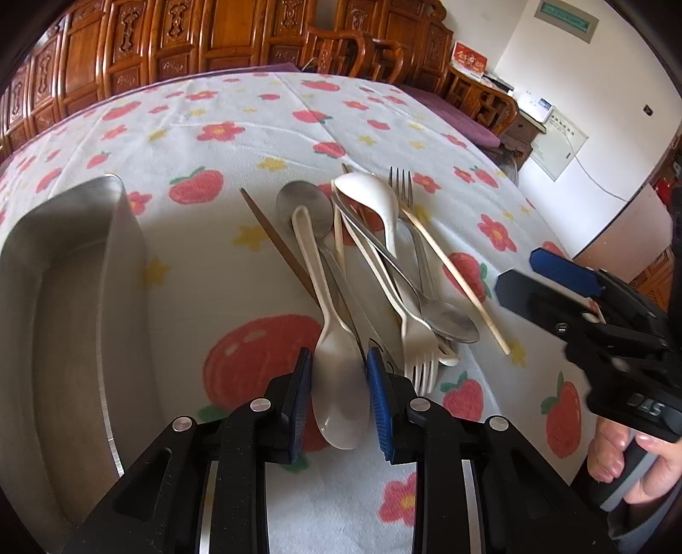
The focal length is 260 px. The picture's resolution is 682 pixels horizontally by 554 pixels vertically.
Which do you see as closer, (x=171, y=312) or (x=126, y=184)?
(x=171, y=312)

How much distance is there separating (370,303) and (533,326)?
16.5cm

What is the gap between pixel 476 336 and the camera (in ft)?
0.484

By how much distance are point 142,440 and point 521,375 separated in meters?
0.248

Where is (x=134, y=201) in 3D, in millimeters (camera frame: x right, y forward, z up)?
(-174, 161, 75)

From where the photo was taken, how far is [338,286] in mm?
164

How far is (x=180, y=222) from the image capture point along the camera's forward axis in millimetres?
162

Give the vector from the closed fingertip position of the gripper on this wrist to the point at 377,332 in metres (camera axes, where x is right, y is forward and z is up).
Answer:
(0.023, 0.025, 0.009)

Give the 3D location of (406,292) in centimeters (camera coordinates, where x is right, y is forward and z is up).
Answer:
(4.3, 16.7, -0.2)

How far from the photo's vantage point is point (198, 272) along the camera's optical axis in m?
0.147

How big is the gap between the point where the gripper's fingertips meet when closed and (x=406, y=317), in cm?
5.0

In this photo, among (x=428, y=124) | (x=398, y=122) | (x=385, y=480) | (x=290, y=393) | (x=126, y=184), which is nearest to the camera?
(x=290, y=393)

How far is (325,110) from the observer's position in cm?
31.7

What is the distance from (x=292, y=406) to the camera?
0.077 metres

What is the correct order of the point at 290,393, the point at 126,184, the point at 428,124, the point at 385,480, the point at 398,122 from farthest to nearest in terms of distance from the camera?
the point at 428,124, the point at 398,122, the point at 126,184, the point at 385,480, the point at 290,393

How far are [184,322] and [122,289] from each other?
1.70 inches

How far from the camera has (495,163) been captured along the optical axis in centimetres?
99.5

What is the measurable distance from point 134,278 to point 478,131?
116.2 centimetres

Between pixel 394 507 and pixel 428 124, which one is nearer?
pixel 394 507

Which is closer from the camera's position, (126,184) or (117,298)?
(117,298)

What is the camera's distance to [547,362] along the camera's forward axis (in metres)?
0.178

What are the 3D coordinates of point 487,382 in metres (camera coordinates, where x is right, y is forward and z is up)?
(0.103, 0.154, -0.065)

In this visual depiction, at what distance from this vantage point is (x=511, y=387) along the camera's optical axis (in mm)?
157

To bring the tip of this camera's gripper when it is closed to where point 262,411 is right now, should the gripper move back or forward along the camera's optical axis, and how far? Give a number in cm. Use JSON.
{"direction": "back", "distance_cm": 5.8}

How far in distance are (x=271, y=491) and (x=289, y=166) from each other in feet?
0.810

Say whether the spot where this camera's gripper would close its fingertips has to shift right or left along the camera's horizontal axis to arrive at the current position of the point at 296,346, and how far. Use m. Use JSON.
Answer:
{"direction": "left", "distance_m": 0.024}

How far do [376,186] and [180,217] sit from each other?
0.492 feet
